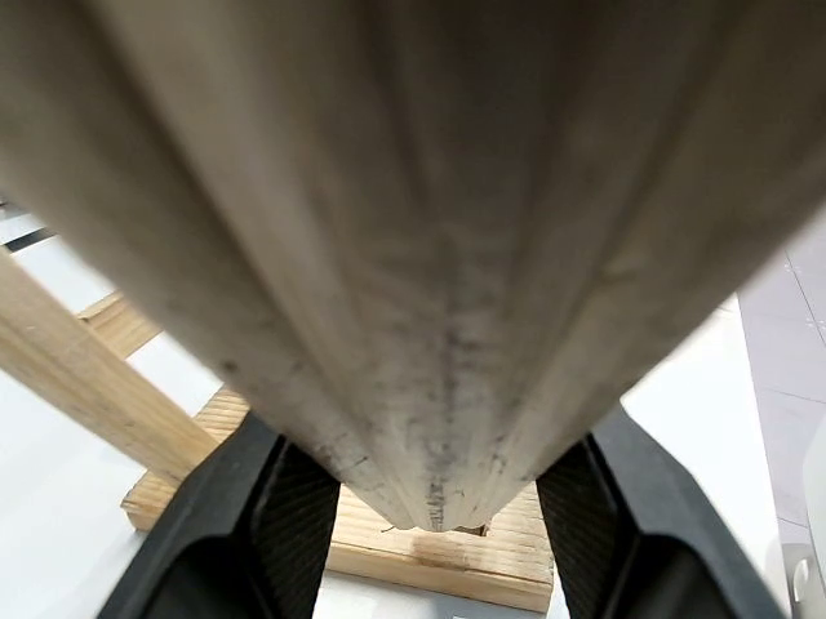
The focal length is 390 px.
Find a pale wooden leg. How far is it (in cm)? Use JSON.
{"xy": [426, 257], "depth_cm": 3.7}
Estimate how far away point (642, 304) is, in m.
0.04
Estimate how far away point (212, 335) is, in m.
0.04
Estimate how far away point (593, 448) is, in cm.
6.3
